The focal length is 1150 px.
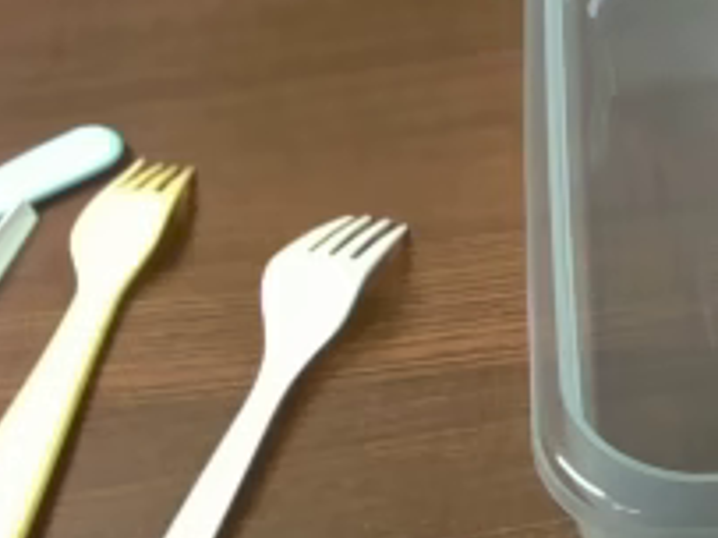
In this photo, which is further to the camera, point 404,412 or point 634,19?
point 634,19

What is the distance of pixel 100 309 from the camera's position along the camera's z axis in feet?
1.089

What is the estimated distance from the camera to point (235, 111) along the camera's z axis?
0.398 meters

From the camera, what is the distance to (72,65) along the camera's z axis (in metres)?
0.432

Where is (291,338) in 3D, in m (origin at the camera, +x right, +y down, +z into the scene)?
(-0.016, 0.018, 0.307)

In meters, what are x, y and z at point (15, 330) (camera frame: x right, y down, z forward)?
(-0.091, 0.017, 0.338)

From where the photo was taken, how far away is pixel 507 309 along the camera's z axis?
1.024 feet

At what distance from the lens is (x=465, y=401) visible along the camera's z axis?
0.960 ft

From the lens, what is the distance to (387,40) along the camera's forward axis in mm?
415

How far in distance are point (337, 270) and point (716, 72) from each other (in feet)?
0.501

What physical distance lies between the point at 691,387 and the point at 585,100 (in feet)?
0.411

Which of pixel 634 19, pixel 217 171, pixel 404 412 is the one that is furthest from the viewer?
pixel 634 19

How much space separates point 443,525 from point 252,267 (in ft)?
0.351

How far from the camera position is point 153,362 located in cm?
32.0

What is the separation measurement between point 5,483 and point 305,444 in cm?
7.1

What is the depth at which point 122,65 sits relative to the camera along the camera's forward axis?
42.8 cm

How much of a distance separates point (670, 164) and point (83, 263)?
0.173 m

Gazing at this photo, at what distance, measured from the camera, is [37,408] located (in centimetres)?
31.2

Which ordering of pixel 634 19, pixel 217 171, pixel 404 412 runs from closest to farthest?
pixel 404 412 → pixel 217 171 → pixel 634 19

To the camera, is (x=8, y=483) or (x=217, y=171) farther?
(x=217, y=171)

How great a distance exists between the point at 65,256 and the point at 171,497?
0.325ft

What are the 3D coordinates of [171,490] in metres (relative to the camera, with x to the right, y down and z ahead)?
(-0.043, 0.053, 0.289)
